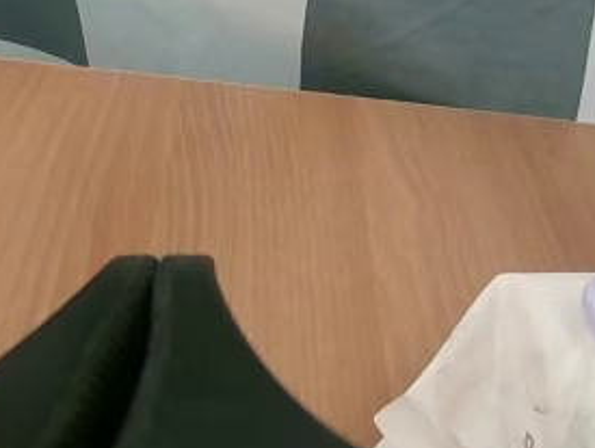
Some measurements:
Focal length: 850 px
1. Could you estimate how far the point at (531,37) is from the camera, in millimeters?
It's 449 mm away.
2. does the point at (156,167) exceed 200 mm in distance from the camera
Yes
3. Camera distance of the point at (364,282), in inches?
About 13.3 in.
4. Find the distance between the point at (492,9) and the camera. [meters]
It's about 0.443 m away.
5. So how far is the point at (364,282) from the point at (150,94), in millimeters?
Roughly 162 mm.
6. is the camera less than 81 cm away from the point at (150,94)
Yes
